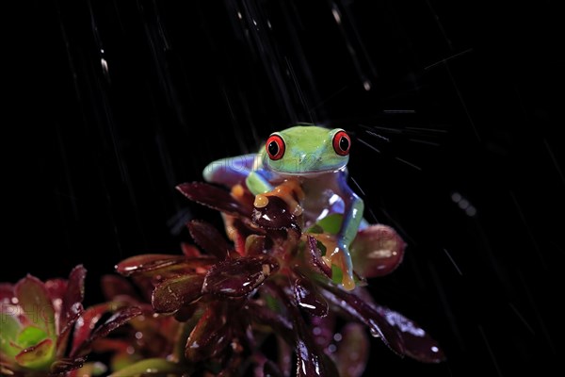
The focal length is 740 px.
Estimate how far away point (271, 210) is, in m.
0.152
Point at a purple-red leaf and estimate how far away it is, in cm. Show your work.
Position in the image: (388, 326)
Edges: (325, 286), (443, 359)
Span in the image = sqrt((443 - 325)^2 + (359 - 286)^2) = 139 px
Real span: about 3.2 cm
Distance = focal length * real span / span in the image = 740 * 3.2 / 139 = 17.0 cm
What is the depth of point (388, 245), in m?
0.174
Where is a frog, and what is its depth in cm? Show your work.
Position in the image: (312, 177)
Edges: (261, 149), (361, 228)
Span in the image = sqrt((361 - 261)^2 + (228 - 149)^2) = 127 px
Real span: about 2.9 cm
Distance = focal length * real span / span in the image = 740 * 2.9 / 127 = 16.9 cm
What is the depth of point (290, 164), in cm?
16.3
